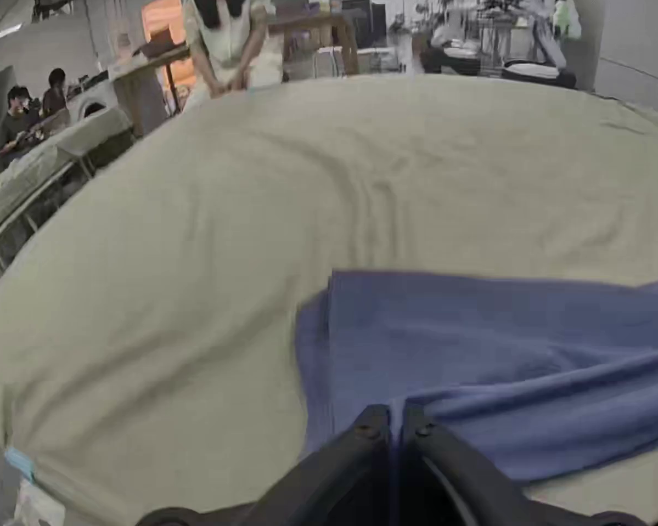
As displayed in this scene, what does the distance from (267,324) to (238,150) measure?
0.389m

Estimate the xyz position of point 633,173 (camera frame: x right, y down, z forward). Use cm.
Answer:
(46.6, -15.3, 31.4)

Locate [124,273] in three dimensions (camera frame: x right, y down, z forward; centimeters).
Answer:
(-22.3, 0.9, 29.8)

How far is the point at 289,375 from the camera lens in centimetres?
18.3

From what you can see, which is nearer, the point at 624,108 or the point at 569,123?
the point at 569,123

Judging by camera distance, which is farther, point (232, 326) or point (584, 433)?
point (232, 326)

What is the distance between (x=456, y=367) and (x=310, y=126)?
505 mm

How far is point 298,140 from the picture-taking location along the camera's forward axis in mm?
488

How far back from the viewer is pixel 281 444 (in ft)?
0.498

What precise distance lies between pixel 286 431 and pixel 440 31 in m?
4.031

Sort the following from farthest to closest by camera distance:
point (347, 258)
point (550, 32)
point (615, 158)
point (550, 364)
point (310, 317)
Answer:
1. point (550, 32)
2. point (615, 158)
3. point (347, 258)
4. point (310, 317)
5. point (550, 364)

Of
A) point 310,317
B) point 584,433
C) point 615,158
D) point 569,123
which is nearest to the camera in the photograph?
point 584,433

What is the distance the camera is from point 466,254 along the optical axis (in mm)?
237

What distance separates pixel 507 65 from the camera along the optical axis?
89.40 inches

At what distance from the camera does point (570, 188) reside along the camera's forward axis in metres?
0.294

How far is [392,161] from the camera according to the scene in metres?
0.381

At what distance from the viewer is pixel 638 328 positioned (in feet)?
0.439

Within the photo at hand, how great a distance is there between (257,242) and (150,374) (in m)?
0.150

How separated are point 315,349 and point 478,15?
3.977 m

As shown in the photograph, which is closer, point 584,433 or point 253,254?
point 584,433

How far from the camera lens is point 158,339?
22.0cm

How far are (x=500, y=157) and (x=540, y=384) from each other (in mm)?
347

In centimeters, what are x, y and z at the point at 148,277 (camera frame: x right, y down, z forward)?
(-18.1, 1.2, 28.3)
